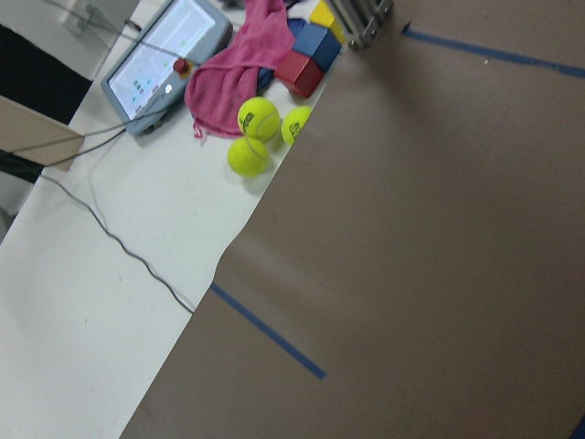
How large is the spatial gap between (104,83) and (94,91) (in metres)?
0.08

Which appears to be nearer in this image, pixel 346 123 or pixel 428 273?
pixel 428 273

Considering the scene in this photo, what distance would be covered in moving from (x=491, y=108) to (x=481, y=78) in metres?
0.04

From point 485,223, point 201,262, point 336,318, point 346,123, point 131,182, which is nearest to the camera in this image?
point 485,223

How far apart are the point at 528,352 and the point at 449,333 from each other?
0.220ft

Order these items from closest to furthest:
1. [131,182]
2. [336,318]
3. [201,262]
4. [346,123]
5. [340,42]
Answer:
[336,318]
[346,123]
[340,42]
[201,262]
[131,182]

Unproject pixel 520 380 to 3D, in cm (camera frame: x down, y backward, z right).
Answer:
(13.8, -36.8, 19.7)

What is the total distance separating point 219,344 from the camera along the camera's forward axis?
52.5 centimetres

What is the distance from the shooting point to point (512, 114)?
1.400ft

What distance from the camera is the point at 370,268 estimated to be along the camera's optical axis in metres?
0.46

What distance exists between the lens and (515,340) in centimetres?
37.7

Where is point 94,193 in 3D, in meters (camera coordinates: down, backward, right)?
(-0.060, -0.892, -0.416)

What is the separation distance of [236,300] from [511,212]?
0.32 metres

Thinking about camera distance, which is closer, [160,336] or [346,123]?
[346,123]

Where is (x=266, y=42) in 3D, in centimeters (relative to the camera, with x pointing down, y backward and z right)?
(-30.7, -72.7, -4.5)

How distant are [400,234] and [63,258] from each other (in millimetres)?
733

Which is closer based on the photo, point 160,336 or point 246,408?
point 246,408

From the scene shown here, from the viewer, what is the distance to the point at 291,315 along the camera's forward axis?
48.9 cm

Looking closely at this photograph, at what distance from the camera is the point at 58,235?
2.989 feet

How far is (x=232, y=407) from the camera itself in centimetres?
49.5

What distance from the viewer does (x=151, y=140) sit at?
84.6cm

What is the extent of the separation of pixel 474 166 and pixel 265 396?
335mm

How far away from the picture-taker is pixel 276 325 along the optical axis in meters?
0.49
